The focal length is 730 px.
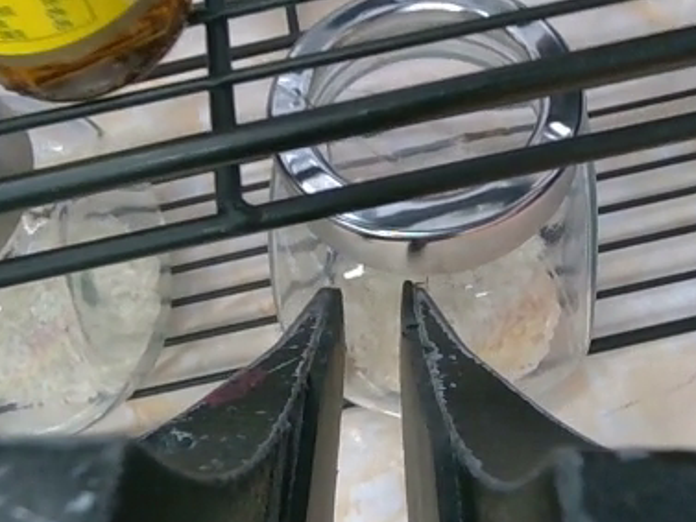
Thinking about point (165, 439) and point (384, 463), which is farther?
point (384, 463)

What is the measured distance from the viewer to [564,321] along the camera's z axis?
18.7cm

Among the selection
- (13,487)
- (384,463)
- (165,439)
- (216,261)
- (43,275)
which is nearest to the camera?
(13,487)

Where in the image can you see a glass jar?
(438,251)

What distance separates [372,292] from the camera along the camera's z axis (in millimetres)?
170

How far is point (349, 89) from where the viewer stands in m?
0.146

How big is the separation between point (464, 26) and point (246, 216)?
2.21 inches

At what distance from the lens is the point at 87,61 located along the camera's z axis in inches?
4.85

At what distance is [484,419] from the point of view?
8.4 cm

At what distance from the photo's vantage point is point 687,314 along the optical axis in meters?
0.241

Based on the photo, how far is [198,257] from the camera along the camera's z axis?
10.75 inches

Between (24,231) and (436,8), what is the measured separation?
0.366 feet

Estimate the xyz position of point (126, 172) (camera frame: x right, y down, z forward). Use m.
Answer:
(-0.029, -0.012, 0.098)

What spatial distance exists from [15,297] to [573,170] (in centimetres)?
14.0

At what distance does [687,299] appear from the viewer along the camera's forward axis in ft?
0.798

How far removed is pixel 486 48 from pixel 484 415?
0.276 ft

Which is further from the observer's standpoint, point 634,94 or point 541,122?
point 634,94

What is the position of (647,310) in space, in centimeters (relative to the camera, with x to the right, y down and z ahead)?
(10.3, 1.7, 24.4)
